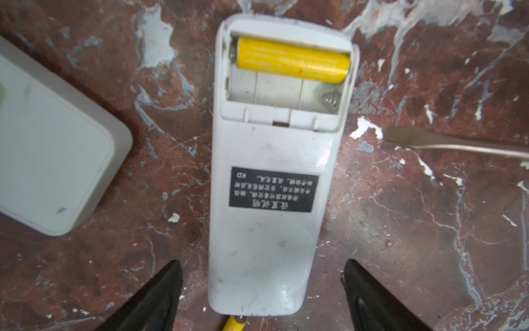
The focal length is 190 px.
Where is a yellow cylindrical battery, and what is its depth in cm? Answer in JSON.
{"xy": [261, 55], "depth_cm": 6.4}
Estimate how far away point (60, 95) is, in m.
0.07
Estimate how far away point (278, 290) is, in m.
0.09
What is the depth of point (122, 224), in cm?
9.9
